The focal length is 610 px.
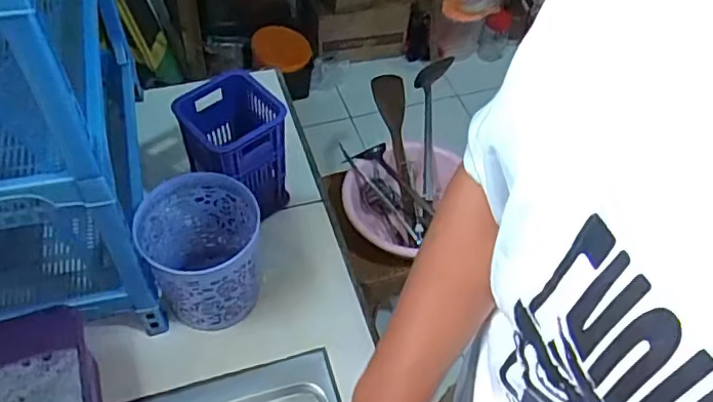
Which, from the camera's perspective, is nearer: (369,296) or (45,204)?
(45,204)

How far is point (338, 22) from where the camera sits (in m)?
2.06

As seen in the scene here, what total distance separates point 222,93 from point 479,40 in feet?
5.70

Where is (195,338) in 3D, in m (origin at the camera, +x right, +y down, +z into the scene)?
(-0.183, 0.156, 0.691)

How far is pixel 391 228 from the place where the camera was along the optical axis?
1212 mm

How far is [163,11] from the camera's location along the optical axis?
1735 mm

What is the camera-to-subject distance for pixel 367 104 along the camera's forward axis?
2.17m

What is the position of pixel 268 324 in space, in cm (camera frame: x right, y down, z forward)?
(-10.3, 14.6, 71.7)

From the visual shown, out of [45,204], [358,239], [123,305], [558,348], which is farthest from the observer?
[358,239]

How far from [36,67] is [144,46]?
4.649 feet

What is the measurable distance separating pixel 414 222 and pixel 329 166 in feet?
3.06

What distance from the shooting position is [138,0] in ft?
5.34

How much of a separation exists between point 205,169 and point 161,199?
0.185 ft

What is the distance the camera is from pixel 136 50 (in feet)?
5.53

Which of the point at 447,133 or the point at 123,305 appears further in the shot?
the point at 447,133

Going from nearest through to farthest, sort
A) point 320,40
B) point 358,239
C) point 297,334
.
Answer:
1. point 297,334
2. point 358,239
3. point 320,40

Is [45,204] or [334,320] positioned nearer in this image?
[45,204]

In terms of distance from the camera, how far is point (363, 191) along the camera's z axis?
1.24 meters

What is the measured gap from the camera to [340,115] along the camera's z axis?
2135mm

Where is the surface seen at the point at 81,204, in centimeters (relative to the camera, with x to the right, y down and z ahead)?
(-22.3, 0.3, 49.3)

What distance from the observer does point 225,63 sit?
80.61 inches

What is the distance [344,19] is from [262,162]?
59.10 inches

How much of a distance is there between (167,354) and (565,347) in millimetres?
501
